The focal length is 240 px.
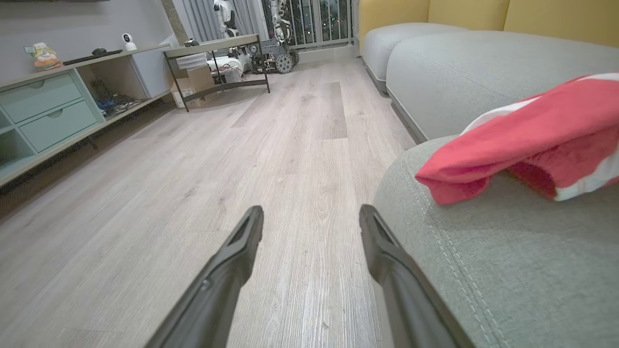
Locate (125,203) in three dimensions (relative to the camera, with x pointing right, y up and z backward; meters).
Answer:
(-0.771, -0.123, -1.004)

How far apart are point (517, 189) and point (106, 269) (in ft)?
3.204

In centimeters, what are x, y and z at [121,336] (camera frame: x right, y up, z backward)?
(-42.7, -36.9, -53.3)

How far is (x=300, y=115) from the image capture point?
5.244ft

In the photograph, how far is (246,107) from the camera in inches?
76.27

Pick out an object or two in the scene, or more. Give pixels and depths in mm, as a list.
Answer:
- seat (508, 270): 177 mm

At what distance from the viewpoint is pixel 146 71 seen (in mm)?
1839

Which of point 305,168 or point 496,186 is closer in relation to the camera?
point 496,186

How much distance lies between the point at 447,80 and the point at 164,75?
2166 mm

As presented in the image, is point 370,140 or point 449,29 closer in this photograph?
point 370,140

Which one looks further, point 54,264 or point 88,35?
point 88,35

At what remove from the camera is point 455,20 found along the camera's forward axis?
1.742 meters

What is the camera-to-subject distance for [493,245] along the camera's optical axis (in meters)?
0.196

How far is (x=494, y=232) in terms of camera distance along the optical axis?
0.204 meters

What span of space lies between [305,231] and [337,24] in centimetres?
352.4

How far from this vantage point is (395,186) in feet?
1.061

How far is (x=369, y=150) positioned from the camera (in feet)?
3.544

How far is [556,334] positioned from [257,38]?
231.7cm
